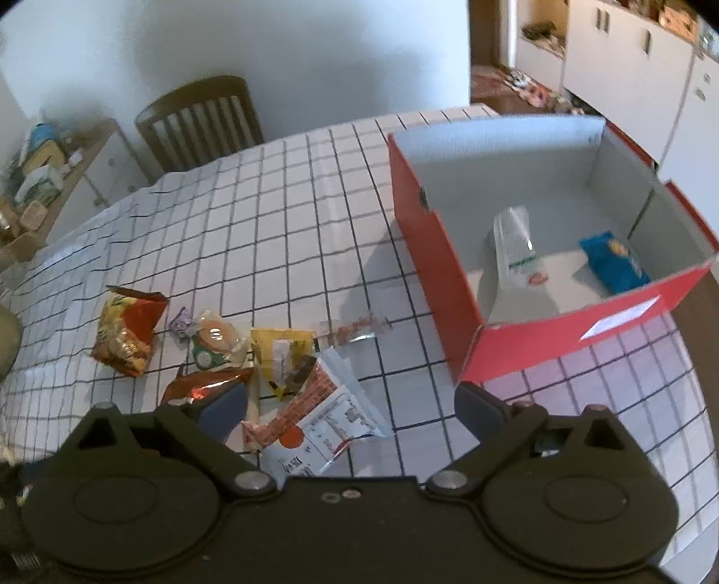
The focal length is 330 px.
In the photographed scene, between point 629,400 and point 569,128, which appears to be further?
point 569,128

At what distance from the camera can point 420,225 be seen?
25.9 centimetres

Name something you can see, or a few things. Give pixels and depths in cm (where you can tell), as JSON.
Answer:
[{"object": "white-and-orange packet", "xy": [315, 418], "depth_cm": 22.4}, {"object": "red box", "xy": [530, 335], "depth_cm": 18.2}, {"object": "clear packet", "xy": [517, 252]}, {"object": "blue packet", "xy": [614, 263], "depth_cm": 25.5}]

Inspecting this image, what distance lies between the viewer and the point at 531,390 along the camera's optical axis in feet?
0.799

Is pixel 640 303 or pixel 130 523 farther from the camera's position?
pixel 640 303

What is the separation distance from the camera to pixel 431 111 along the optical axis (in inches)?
19.22

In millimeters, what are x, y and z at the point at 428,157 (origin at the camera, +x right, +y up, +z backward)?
(74, 148, -304)

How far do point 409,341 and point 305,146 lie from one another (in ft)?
1.186

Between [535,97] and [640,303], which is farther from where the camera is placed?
[535,97]

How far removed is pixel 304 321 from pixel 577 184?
384 mm

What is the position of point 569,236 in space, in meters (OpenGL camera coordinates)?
(0.242, 0.079, -0.314)

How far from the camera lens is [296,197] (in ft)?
1.355

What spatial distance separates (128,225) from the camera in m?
0.453

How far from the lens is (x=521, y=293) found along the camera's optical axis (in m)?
0.234

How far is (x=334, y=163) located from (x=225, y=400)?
0.410 metres

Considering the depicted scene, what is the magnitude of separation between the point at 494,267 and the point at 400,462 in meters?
0.201

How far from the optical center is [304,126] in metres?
1.084

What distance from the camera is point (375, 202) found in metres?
0.385
